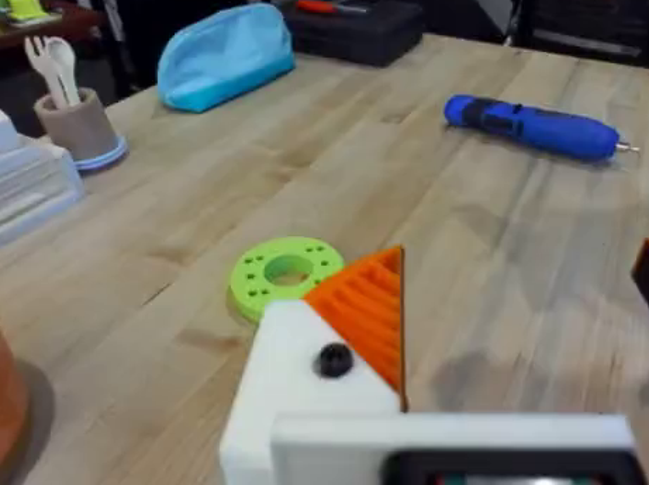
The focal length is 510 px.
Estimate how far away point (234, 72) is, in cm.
68.3
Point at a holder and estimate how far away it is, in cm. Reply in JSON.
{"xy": [17, 198], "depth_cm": 46.1}
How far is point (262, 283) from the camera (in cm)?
38.5
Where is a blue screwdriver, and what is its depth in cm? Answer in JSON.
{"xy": [534, 127], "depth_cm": 58.0}
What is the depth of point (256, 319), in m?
0.375
